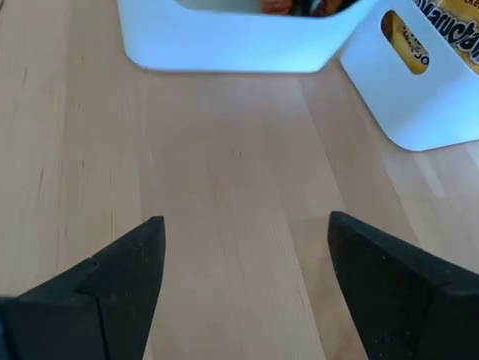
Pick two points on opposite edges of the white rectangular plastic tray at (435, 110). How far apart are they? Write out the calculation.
True size ~ 7.5 cm
Opposite edges: (390, 138), (460, 58)
Size in pixels = sqrt((460 - 390)**2 + (138 - 58)**2) = 106 px
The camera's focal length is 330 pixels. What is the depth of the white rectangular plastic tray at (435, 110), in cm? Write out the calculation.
Distance = focal length * true size / size in pixels = 330 * 7.5 / 106 = 23.3 cm
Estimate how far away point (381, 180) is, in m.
0.244
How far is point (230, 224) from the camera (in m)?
0.201
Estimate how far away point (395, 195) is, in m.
0.240
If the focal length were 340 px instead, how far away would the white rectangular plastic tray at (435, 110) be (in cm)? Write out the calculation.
Distance = focal length * true size / size in pixels = 340 * 7.5 / 106 = 24.1 cm
